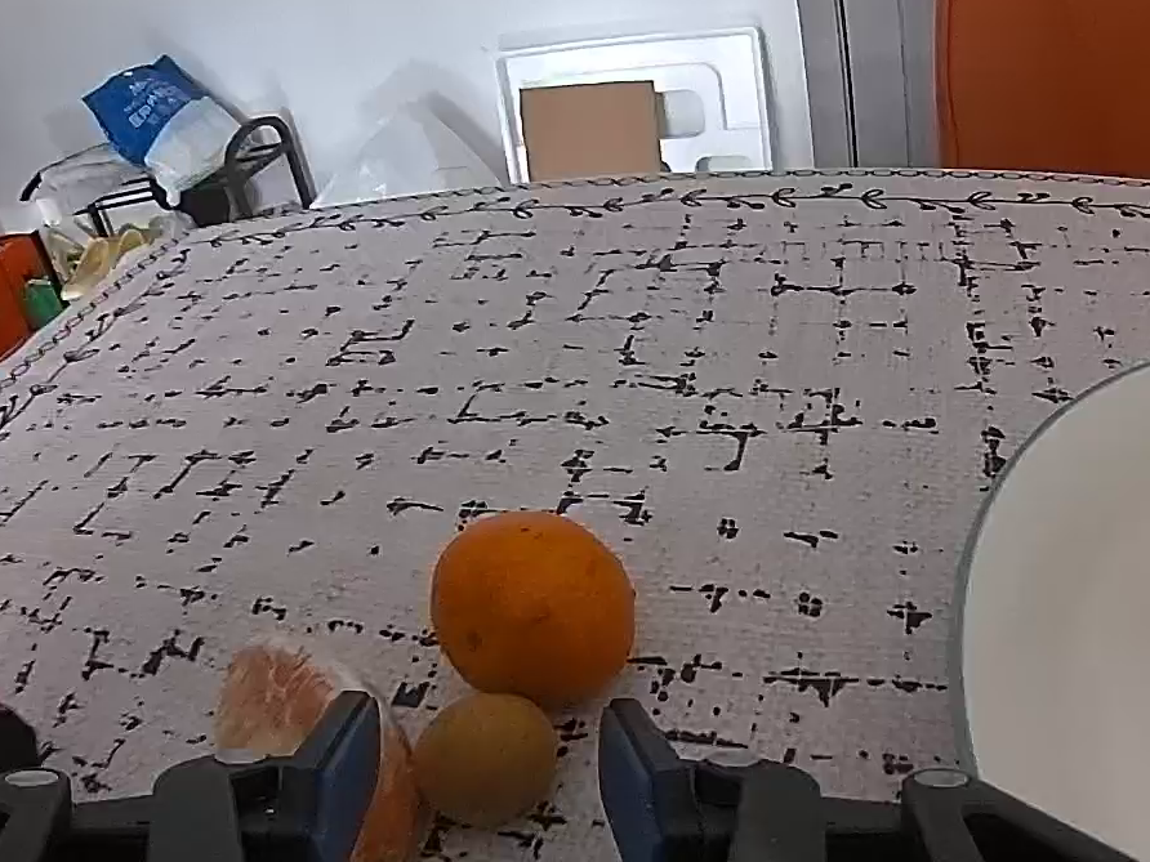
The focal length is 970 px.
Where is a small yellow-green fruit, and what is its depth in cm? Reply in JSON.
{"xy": [486, 754], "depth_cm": 17.5}
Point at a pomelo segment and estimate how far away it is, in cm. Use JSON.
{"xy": [275, 688], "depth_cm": 20.4}
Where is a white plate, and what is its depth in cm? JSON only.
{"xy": [1104, 537], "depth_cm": 16.9}
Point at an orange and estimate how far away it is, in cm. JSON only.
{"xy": [531, 607], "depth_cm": 18.5}
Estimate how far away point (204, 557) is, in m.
0.266
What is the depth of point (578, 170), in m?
1.643
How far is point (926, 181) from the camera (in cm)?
36.9
